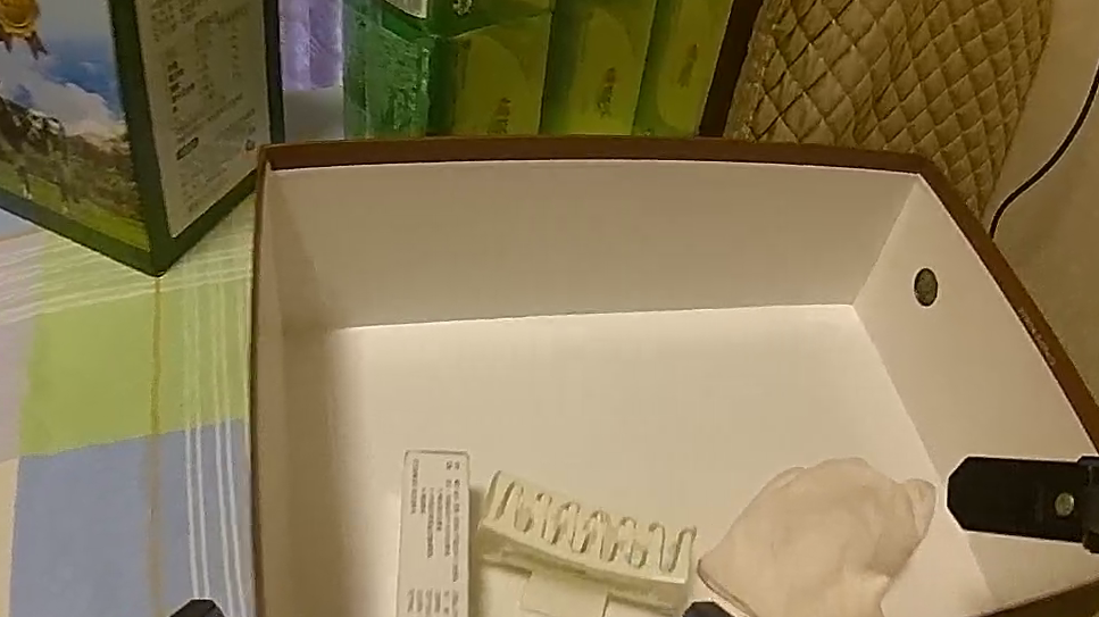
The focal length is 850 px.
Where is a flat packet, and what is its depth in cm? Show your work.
Pixel: (438, 576)
Opposite edges: (397, 582), (468, 582)
Span in pixels = 468 - 397 = 71 px
Real span ≈ 2.7 cm
Depth = focal length · real span / span in pixels = 850 · 2.7 / 71 = 32.3 cm
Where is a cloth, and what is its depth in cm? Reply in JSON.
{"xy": [818, 553], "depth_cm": 33.8}
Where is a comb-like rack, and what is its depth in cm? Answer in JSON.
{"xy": [585, 553], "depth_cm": 32.1}
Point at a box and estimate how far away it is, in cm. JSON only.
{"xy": [1034, 326], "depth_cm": 32.8}
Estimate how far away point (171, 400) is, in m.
0.404
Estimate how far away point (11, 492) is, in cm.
36.3
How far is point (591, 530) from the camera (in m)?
0.327
